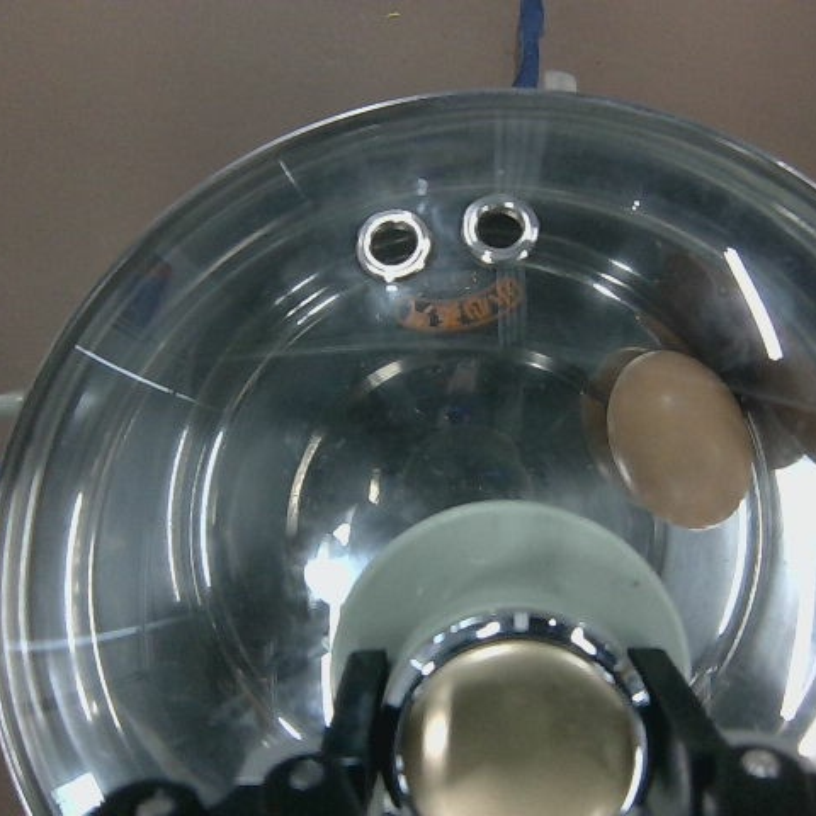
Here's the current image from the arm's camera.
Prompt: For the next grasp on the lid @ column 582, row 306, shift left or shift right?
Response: right

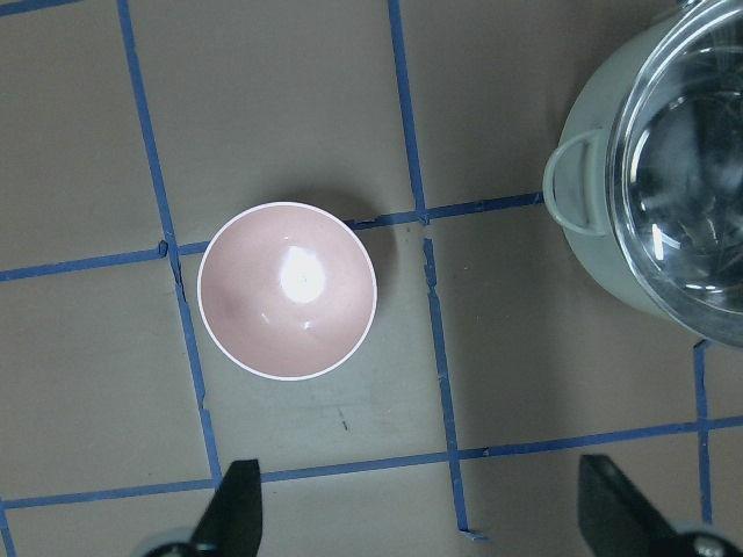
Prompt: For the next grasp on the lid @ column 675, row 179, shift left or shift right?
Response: right

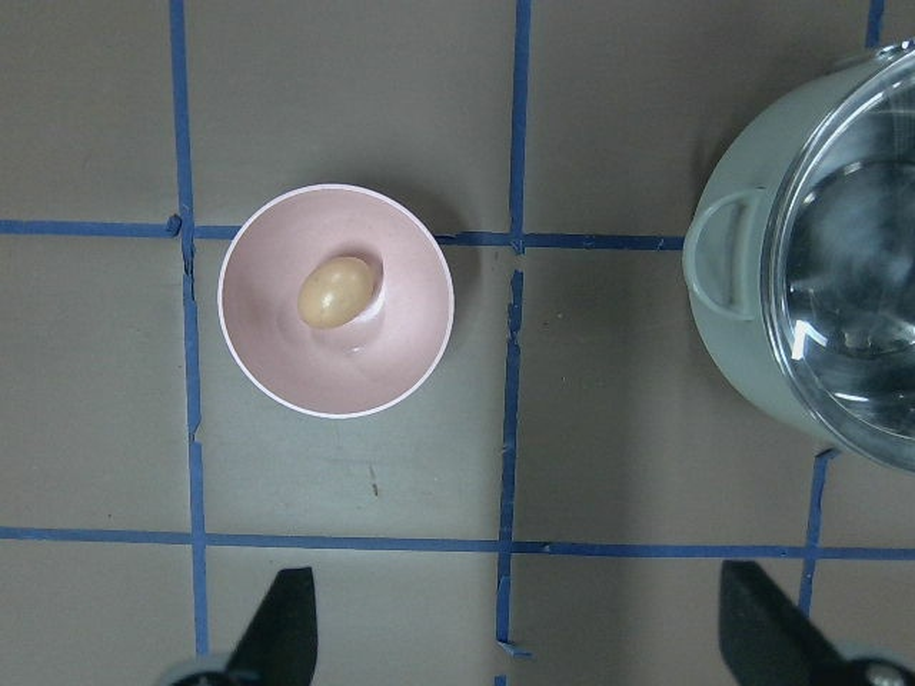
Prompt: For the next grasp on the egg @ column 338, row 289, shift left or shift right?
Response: left

